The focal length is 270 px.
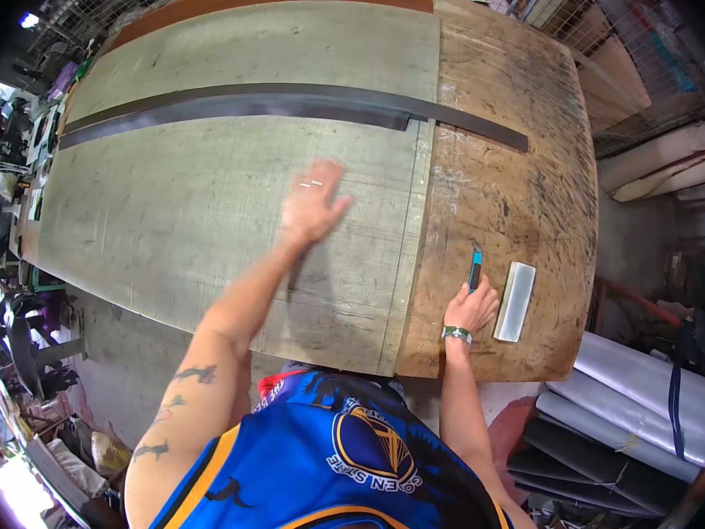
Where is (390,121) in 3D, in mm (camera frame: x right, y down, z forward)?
(81, -310, 524)

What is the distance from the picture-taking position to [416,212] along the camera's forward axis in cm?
53.4

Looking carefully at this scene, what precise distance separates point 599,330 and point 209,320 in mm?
2217

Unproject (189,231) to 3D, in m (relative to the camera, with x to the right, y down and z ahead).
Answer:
(-0.378, -0.079, 0.544)

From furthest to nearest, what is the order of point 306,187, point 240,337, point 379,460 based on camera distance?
point 306,187
point 240,337
point 379,460

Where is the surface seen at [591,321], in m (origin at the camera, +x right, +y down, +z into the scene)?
(1.769, 0.396, 1.380)

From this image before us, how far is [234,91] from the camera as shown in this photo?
0.55 m

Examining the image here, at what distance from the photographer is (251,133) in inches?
21.31

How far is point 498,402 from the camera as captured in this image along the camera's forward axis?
1.41 meters

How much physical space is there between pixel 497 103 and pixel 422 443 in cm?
77.2

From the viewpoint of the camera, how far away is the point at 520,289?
52.4 centimetres

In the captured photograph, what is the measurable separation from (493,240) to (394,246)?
240 millimetres

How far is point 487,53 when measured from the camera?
0.56 m

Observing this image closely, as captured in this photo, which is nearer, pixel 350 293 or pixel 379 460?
pixel 379 460

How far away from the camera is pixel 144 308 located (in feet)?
1.79

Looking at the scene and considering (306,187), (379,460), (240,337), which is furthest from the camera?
(306,187)

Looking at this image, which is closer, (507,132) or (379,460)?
(379,460)

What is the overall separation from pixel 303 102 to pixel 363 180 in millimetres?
235

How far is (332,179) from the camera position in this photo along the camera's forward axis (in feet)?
1.71

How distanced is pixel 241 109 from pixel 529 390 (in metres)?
2.11

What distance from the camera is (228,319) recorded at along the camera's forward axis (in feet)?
1.07

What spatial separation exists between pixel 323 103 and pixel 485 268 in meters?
0.52

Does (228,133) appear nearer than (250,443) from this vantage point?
No
